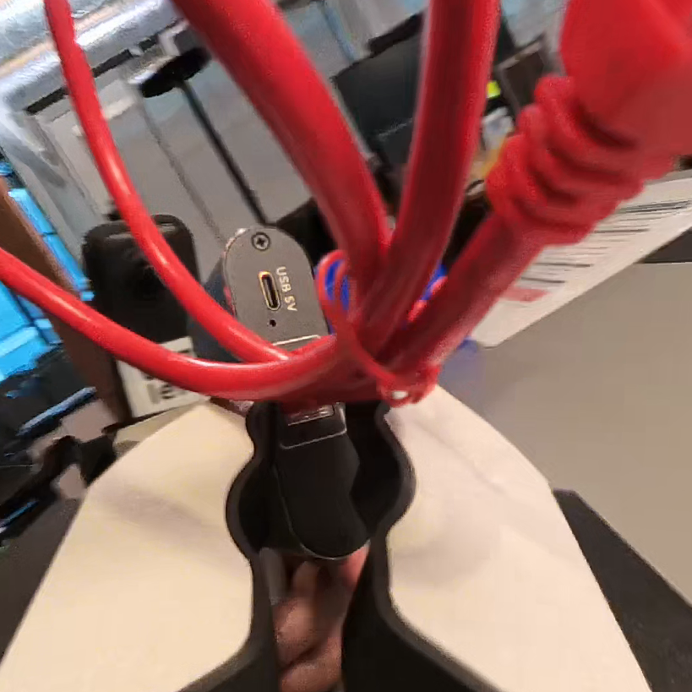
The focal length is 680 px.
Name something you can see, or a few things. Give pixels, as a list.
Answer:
- printed sheet [612,239]

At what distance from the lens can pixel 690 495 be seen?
25.8cm

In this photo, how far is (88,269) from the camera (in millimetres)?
275

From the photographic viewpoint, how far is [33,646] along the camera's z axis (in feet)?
0.224

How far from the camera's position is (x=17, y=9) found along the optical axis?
14.288ft

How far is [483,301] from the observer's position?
0.075 m
